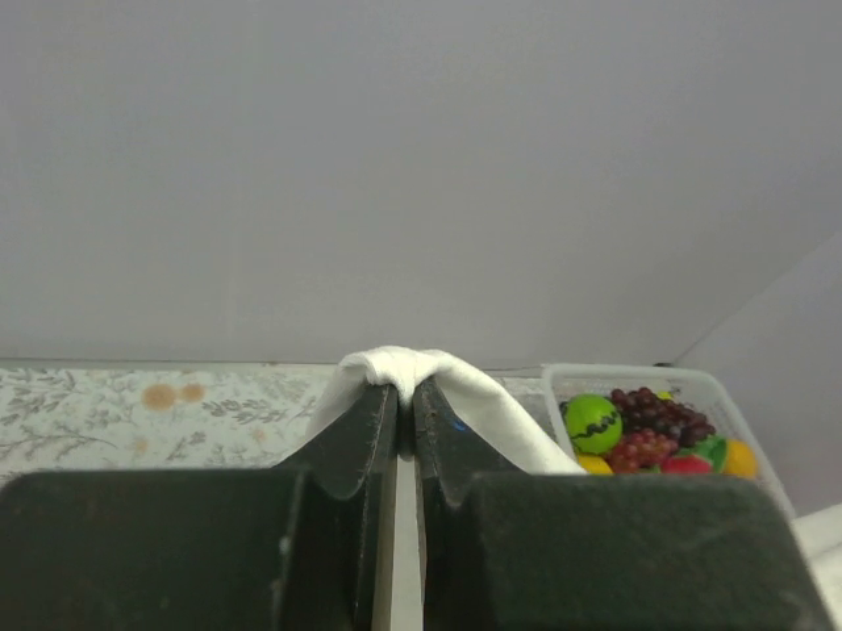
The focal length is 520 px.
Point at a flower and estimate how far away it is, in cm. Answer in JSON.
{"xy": [159, 397], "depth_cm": 66.1}
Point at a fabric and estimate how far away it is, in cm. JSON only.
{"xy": [480, 401], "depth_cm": 15.9}
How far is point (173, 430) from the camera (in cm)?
63.9
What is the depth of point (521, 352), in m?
0.87
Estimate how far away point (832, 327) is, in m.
0.75
